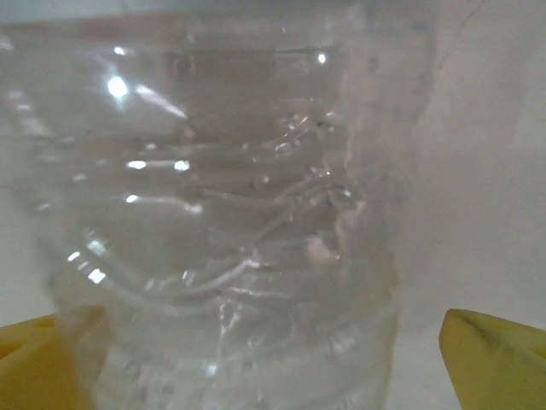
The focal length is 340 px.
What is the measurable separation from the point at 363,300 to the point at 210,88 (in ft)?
0.290

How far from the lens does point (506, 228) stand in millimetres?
117

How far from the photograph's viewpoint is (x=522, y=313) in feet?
0.441

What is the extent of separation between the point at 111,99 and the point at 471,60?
0.099 m

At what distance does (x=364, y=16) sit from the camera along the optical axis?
0.086m

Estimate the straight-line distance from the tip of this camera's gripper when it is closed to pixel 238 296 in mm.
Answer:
24

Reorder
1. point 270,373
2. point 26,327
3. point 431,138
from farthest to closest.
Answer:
point 270,373 > point 431,138 > point 26,327

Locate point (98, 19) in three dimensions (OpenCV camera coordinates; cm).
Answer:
(-4.2, -4.5, 8.1)

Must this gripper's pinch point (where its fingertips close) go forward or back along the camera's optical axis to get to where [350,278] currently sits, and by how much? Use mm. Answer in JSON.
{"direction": "forward", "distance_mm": 23}

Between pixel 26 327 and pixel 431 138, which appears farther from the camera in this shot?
pixel 431 138

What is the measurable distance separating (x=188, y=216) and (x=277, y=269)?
0.112ft

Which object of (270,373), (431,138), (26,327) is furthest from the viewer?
(270,373)

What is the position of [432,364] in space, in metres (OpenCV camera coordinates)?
(0.069, 0.068, 0.142)

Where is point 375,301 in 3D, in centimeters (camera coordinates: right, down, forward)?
(3.9, 3.6, 12.4)

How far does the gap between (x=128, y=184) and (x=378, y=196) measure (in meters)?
0.077

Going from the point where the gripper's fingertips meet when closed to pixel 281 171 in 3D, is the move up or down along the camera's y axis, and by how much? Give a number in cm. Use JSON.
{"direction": "up", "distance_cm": 4.4}

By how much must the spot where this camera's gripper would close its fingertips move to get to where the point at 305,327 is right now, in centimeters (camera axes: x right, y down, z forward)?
(1.1, 1.0, 2.6)

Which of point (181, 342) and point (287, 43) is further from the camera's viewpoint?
point (181, 342)

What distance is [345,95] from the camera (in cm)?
9.3

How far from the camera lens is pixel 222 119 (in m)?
0.093

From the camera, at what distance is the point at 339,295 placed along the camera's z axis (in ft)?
0.388

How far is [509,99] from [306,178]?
64 mm

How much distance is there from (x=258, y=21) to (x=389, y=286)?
9.7cm

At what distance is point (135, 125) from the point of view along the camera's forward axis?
3.61 inches

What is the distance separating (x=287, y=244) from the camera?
0.359 ft

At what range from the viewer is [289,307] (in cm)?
11.6

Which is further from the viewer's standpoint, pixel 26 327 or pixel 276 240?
pixel 276 240
